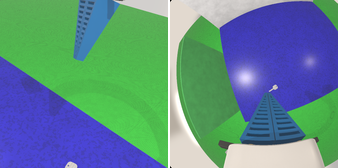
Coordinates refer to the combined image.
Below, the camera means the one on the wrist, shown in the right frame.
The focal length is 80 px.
Going straight from the spot at <279, 71> to the key at pixel <274, 88> covers 9.6 centimetres.
A string stretched from the spot at <337, 73> to the spot at <298, 57> would measure 31.3 centimetres.
Looking at the spot at <289, 71> and the spot at <221, 39>, the camera sits closer to the spot at <289, 71>.
The camera sees the key at pixel <274, 88> at a depth of 39.7 centimetres.
The distance separating the spot at <289, 71> and the spot at <260, 14> is roughly 48.6 centimetres.
The range from the camera to the spot at <260, 14> is 40.4 centimetres.
The camera is separated from the spot at <337, 73> by 27.3 centimetres.
